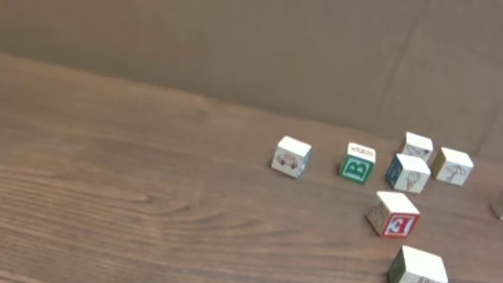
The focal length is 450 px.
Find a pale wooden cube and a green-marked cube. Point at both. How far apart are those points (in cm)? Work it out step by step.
Pale wooden cube: at (419, 275), depth ~ 32.5 cm
Green-marked cube: at (357, 164), depth ~ 47.7 cm
Offset in the image plane ~ 7.6 cm
Depth offset = 47.7 - 32.5 = 15.2 cm
Distance = sqrt(offset in the image plane**2 + depth offset**2) = sqrt(7.6**2 + 15.2**2) = 17.0 cm
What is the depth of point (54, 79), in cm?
60.1
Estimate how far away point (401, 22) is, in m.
0.548
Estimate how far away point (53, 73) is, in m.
0.614
